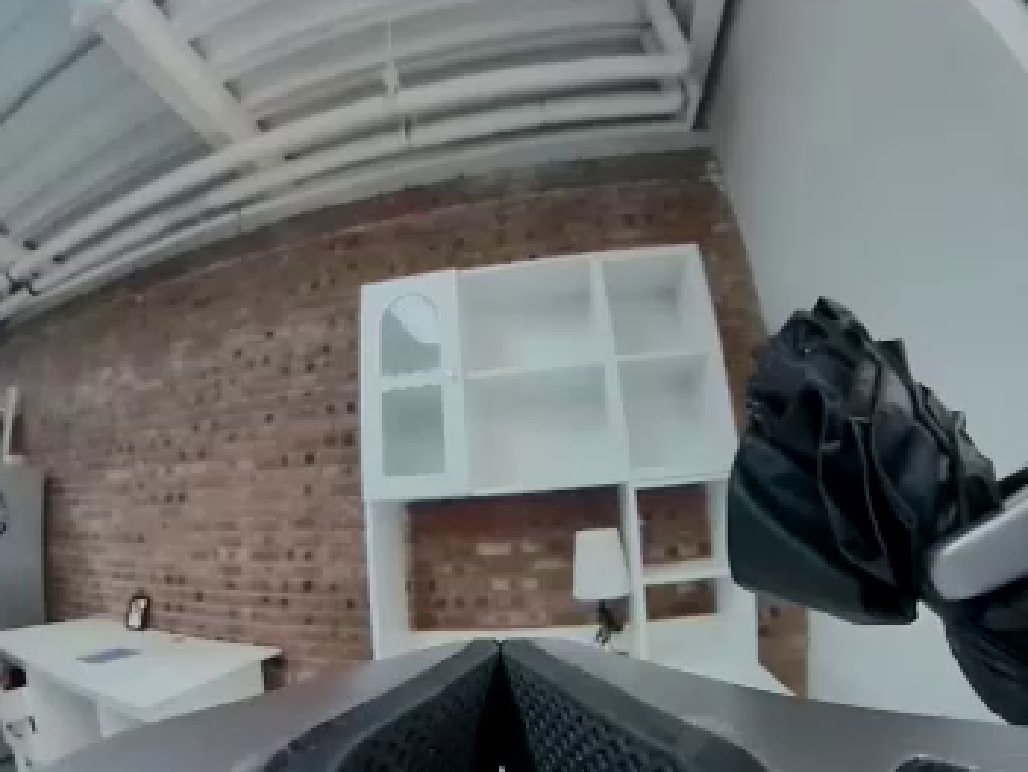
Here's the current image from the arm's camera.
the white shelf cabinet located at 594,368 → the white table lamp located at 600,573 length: 547 mm.
